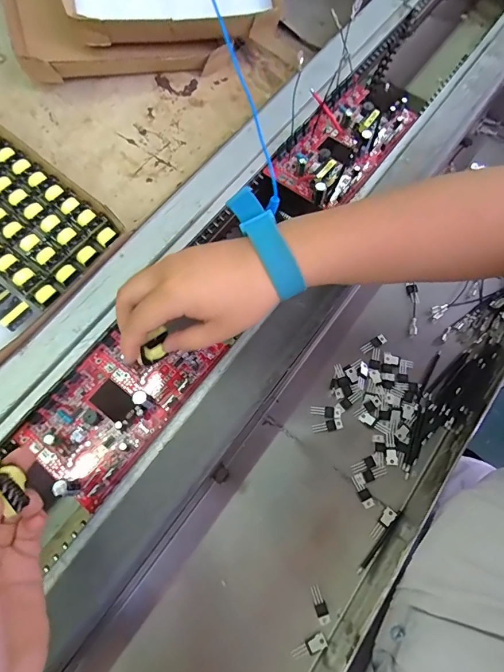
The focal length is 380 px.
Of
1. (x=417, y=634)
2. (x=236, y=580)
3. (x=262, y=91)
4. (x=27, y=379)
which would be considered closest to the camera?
(x=417, y=634)

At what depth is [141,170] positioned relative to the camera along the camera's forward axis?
0.411 meters

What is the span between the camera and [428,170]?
0.388 m

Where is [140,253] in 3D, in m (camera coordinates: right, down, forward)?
(-0.104, -0.077, 0.353)

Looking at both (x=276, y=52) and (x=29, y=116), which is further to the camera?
(x=276, y=52)

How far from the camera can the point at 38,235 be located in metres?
0.349

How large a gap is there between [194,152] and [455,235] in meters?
0.296

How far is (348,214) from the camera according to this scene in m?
0.264

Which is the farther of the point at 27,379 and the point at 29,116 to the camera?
the point at 29,116

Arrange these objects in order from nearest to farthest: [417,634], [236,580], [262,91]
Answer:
[417,634], [236,580], [262,91]

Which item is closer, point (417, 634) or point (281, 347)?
point (417, 634)

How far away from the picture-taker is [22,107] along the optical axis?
0.421 m

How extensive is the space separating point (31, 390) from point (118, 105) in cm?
33.0

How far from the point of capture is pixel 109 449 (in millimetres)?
306

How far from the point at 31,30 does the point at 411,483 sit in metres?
0.599

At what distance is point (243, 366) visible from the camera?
1.042 feet

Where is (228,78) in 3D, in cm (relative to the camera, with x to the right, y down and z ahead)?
(-2.9, -30.9, 45.6)

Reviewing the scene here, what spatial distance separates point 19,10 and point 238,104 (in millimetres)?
249

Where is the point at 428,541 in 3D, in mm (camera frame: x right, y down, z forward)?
(121, 141, 261)

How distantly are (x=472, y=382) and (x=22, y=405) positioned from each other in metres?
0.400

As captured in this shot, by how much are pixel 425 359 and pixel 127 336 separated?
287 mm

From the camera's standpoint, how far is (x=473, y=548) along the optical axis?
8.97 inches

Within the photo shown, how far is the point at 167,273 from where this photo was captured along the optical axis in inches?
9.40
